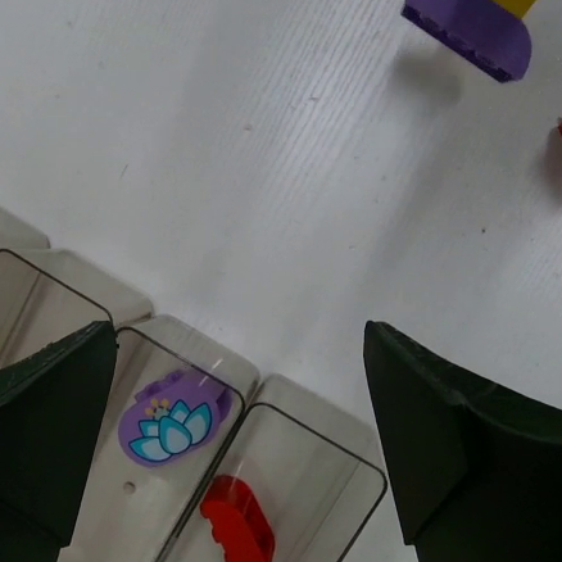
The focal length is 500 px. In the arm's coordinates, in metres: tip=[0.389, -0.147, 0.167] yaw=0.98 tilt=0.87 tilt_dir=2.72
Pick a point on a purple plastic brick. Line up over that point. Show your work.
Purple plastic brick: pixel (444, 7)
Where the gripper would land: (294, 296)
Gap right in the picture ~ 0.075 m
Gap up in the picture ~ 0.136 m
Picture right, in the arm's axes = (cos(yaw), sin(yaw)) = (cos(0.98), sin(0.98)) = (0.557, 0.830)
Picture up, in the arm's axes = (-sin(yaw), cos(yaw)) = (-0.830, 0.557)
Move = gap right * picture right + gap up * picture up = 0.075 * (0.557, 0.830) + 0.136 * (-0.830, 0.557) = (-0.071, 0.138) m
Target = tip + move = (0.389, -0.147) + (-0.071, 0.138) = (0.318, -0.009) m
Length of the move = sqrt((-0.071)**2 + 0.138**2) = 0.155 m
Lined up before moving (within 0.02 m)? 0.155 >= 0.02, so no
